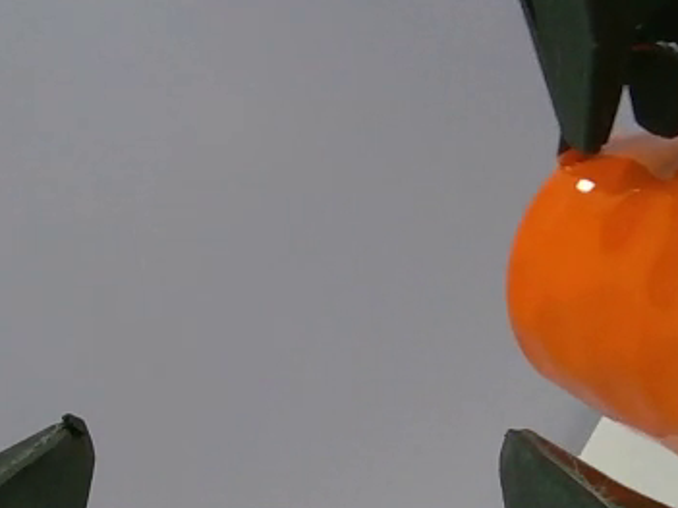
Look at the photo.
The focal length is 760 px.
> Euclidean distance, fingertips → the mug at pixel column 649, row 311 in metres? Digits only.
0.085
